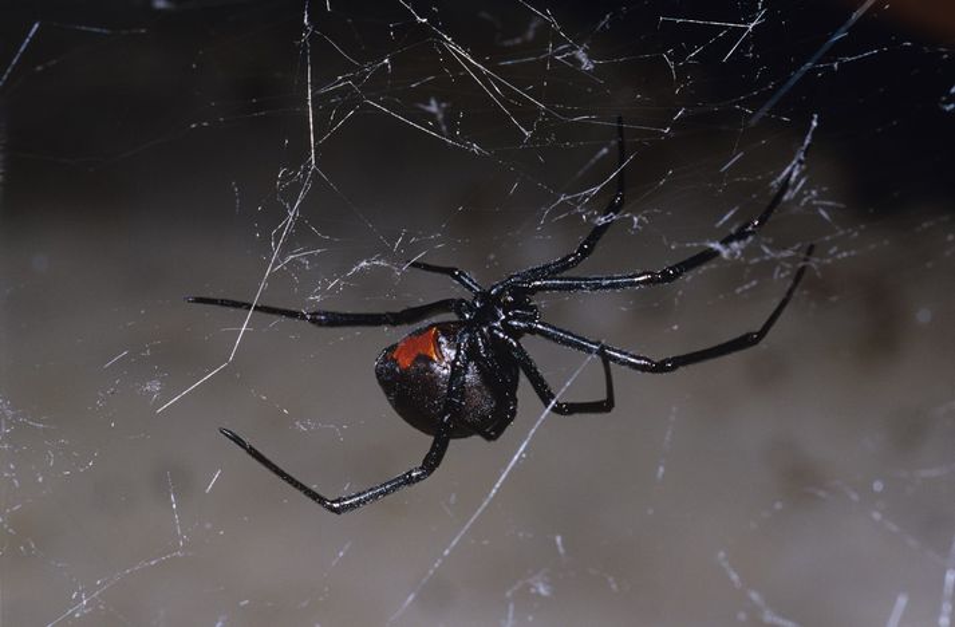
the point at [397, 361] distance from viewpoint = 0.062 m
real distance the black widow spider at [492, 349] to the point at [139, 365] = 0.021 m
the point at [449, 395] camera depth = 0.062 m
